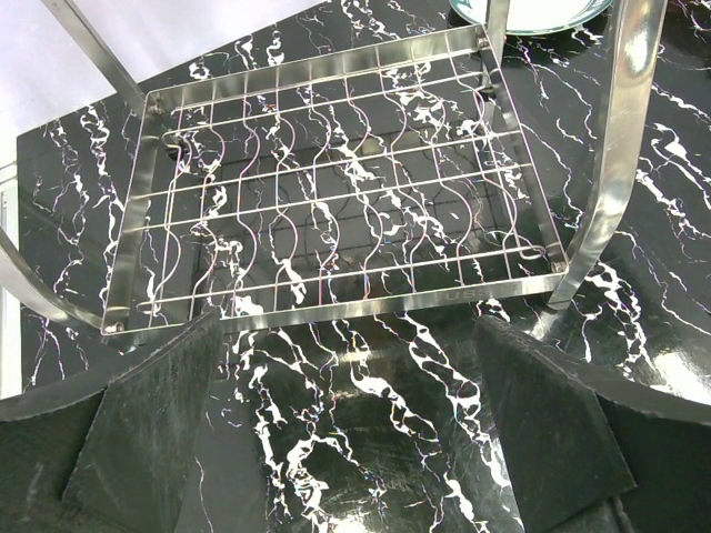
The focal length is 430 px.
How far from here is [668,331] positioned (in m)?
0.344

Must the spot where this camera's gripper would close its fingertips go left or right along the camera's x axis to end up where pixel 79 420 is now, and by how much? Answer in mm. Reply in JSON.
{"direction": "left", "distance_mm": 43}

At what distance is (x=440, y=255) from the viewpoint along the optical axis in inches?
16.07

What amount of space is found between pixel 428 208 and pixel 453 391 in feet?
0.593

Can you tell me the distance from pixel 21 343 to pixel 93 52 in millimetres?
306

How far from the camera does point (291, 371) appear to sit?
0.383 metres

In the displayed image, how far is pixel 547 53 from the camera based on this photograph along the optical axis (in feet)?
1.635

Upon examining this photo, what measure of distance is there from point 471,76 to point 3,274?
0.486 meters

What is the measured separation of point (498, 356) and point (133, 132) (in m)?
0.590

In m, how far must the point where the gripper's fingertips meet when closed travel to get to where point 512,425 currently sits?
0.059

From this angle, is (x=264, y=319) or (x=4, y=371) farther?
(x=4, y=371)

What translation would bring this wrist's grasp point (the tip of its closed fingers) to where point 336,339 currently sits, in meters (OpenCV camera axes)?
(-0.017, 0.042, 0.240)

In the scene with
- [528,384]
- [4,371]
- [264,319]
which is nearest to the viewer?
[528,384]

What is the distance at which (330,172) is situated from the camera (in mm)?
475

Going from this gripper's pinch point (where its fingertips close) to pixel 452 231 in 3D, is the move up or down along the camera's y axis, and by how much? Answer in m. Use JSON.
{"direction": "up", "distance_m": 0.057}

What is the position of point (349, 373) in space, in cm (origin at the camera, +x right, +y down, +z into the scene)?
(-0.7, 8.9, 37.4)

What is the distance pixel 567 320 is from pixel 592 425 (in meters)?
0.313

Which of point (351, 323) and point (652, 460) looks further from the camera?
point (351, 323)

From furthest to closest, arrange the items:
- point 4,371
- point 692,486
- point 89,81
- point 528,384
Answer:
point 89,81, point 4,371, point 528,384, point 692,486

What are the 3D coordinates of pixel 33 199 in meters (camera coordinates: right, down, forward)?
(-0.409, -0.090, 0.541)

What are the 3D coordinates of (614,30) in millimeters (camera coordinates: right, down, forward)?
(120, -112, 199)

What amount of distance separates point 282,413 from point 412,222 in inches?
8.49

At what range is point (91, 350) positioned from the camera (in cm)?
42.9

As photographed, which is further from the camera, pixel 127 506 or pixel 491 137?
pixel 491 137

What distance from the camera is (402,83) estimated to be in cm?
51.8

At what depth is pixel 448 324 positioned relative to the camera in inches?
14.86

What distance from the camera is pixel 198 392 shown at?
0.124m
